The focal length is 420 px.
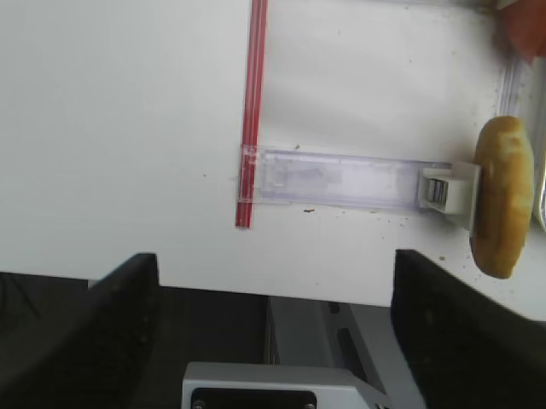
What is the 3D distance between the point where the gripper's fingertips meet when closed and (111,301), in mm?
48

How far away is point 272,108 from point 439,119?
4.35 inches

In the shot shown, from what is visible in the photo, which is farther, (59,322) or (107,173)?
(107,173)

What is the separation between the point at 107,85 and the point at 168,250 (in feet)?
0.39

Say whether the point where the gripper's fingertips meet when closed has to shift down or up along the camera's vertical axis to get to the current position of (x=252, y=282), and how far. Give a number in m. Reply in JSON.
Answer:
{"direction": "down", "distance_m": 0.041}

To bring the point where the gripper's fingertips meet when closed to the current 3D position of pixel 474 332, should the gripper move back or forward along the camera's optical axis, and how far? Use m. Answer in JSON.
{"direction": "back", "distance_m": 0.045}

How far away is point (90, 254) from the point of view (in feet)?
0.96

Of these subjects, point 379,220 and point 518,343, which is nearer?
point 518,343

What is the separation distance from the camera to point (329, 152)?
0.921 ft

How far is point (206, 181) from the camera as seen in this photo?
28.4cm

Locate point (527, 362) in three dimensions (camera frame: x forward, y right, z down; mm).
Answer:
(63, 38, 27)

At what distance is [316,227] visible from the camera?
0.947ft

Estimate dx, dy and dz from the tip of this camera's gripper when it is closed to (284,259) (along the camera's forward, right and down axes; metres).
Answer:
(0.171, 0.006, 0.024)

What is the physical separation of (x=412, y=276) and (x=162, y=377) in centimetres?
114.5

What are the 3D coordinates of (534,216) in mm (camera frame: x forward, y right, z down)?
(286, 176, 21)

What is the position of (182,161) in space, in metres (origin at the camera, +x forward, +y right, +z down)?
(0.282, -0.062, -0.016)

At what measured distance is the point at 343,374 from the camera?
0.968 ft

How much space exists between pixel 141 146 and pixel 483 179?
21.1 centimetres

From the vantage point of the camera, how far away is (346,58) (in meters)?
0.27

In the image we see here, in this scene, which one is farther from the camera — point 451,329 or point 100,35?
point 100,35

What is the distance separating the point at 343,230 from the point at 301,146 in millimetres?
65

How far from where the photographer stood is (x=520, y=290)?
29.4 cm

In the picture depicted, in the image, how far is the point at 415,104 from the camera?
10.85 inches

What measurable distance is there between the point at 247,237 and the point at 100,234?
0.10 m

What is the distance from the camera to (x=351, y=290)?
29.5 cm
